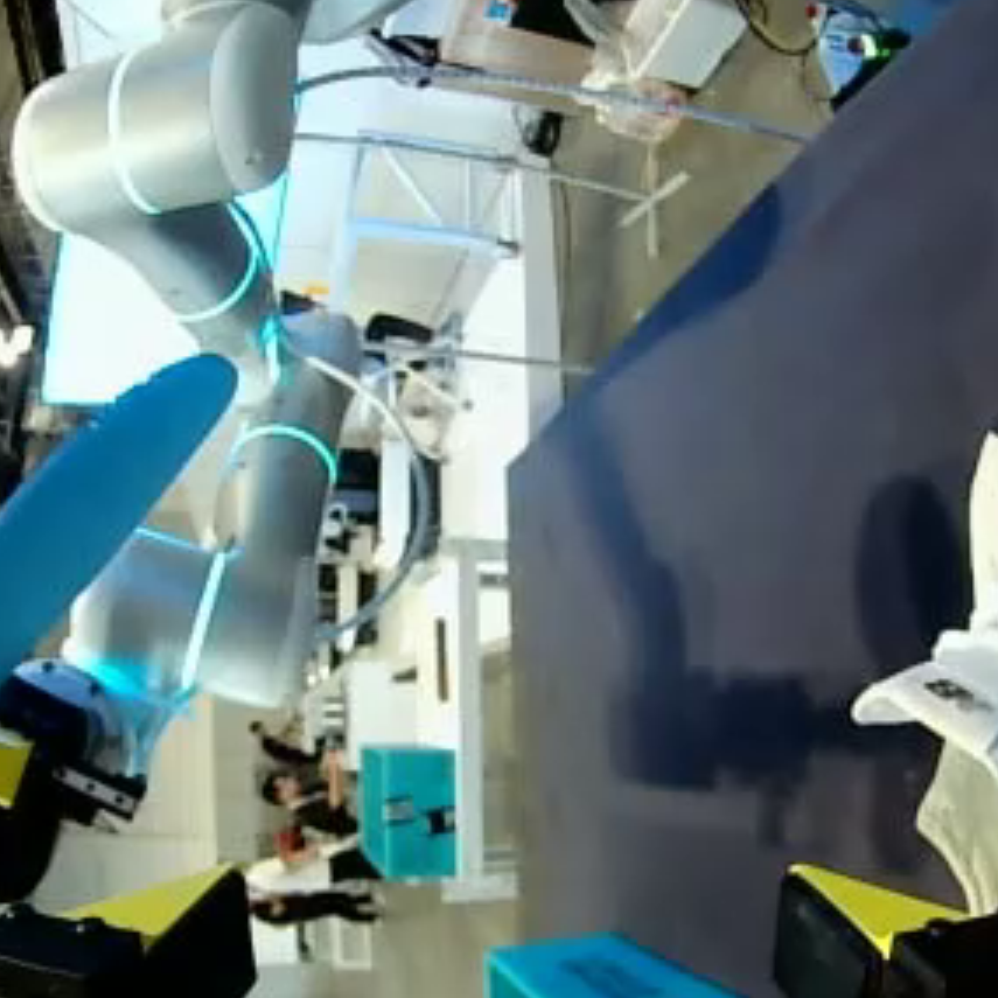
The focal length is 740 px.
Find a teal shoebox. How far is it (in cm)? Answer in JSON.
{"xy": [404, 775], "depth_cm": 156.1}
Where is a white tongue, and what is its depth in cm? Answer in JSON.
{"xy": [971, 695], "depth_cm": 20.1}
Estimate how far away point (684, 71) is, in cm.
183.3
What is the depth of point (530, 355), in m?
2.95
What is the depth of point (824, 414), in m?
0.47
